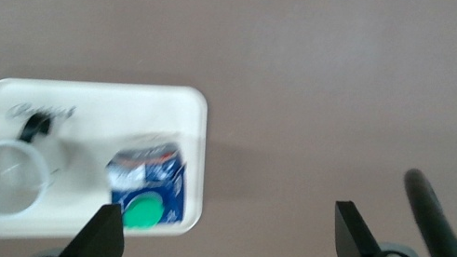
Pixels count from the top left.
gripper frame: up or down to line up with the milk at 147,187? You'd move down.
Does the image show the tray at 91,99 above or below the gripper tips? In the image, the tray at 91,99 is above the gripper tips.
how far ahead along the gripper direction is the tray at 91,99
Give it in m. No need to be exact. Around 0.36 m forward.
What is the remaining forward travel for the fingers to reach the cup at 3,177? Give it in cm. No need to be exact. About 29 cm.
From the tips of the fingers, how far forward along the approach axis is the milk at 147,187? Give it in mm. 168 mm or so.
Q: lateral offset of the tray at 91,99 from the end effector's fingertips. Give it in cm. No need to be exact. From here, 22 cm left.
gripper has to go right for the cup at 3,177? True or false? false
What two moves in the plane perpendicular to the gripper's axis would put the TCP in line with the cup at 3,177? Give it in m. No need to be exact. Shift 0.31 m left and 0.10 m down.
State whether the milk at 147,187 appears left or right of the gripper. Hmm, left.
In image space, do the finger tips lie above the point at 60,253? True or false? True.
